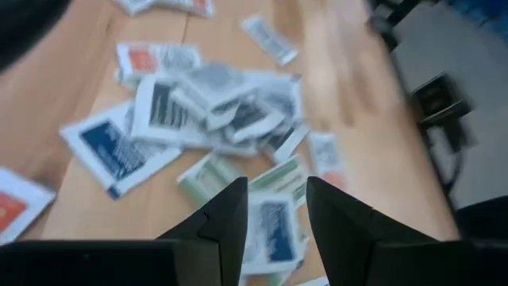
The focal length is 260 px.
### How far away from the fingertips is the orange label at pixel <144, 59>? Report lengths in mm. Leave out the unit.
146

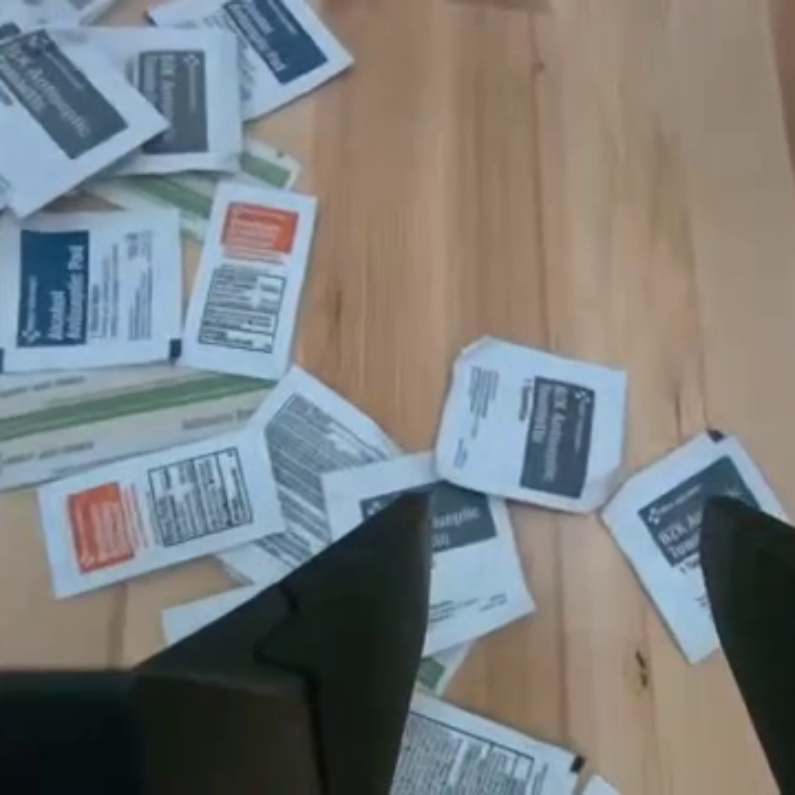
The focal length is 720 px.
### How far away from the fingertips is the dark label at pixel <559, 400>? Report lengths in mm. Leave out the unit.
121

